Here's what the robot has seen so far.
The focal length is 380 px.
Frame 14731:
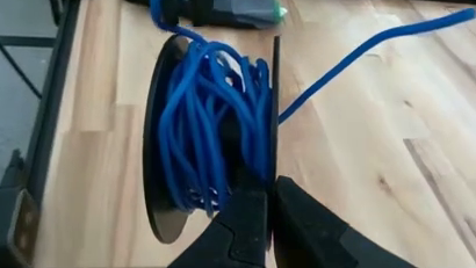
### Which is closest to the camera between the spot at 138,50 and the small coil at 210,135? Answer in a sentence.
Looking at the spot at 138,50 and the small coil at 210,135, what sits nearer the lens is the small coil at 210,135.

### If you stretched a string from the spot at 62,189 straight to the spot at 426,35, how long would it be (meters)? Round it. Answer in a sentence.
The real-world distance between the spot at 62,189 and the spot at 426,35 is approximately 0.57 m.

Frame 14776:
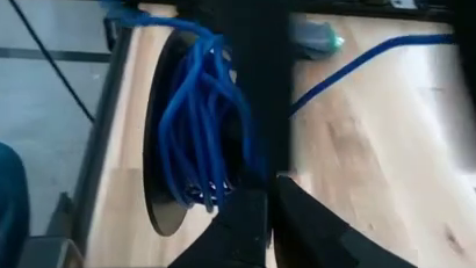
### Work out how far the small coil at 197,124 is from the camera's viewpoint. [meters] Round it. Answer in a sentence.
The distance from the camera to the small coil at 197,124 is 0.11 m.

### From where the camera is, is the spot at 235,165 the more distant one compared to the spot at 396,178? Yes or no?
no

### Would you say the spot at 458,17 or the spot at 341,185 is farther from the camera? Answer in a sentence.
Of the spot at 458,17 and the spot at 341,185, the camera is farther from the spot at 341,185.

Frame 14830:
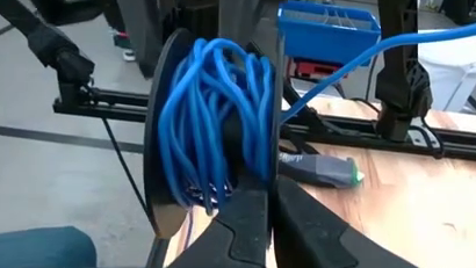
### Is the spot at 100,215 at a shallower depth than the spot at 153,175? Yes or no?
no

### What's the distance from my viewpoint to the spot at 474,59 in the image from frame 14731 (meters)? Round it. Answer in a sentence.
Measured from the camera, the spot at 474,59 in the image from frame 14731 is 0.57 m away.

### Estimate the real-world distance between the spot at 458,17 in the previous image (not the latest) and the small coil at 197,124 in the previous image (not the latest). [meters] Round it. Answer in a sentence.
The distance of the spot at 458,17 in the previous image (not the latest) from the small coil at 197,124 in the previous image (not the latest) is about 0.07 m.

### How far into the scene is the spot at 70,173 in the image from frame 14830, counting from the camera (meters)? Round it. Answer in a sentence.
In camera coordinates, the spot at 70,173 in the image from frame 14830 has a depth of 1.69 m.

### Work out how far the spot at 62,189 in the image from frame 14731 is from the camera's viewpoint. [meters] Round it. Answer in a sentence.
The camera is separated from the spot at 62,189 in the image from frame 14731 by 0.31 m.

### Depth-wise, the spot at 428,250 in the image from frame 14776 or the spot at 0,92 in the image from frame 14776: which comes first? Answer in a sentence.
In the comparison between the spot at 428,250 in the image from frame 14776 and the spot at 0,92 in the image from frame 14776, the closer to the camera is the spot at 428,250 in the image from frame 14776.

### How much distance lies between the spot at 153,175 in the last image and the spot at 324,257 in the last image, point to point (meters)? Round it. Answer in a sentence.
The distance of the spot at 153,175 in the last image from the spot at 324,257 in the last image is about 0.06 m.

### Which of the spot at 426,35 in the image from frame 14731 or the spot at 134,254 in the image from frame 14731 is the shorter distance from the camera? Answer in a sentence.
The spot at 426,35 in the image from frame 14731 and the spot at 134,254 in the image from frame 14731 differ in depth, and the closer of them is the spot at 134,254 in the image from frame 14731.

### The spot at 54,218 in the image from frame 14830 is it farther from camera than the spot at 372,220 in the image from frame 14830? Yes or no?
yes

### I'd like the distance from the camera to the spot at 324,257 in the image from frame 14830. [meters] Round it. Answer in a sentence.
From the lens, the spot at 324,257 in the image from frame 14830 is about 0.06 m away.

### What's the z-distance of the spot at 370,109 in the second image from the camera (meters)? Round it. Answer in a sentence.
The spot at 370,109 in the second image is at a depth of 0.44 m.

